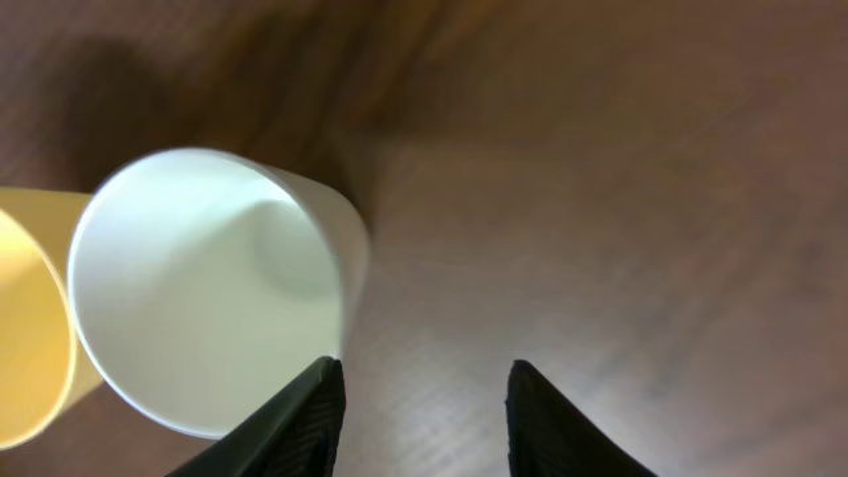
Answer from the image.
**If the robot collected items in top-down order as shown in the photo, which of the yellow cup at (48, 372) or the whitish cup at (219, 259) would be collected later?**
the yellow cup

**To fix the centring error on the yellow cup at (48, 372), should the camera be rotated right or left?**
left

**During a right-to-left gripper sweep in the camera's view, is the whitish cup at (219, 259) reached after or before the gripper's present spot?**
after

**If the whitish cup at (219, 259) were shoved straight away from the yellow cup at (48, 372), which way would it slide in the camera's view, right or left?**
right

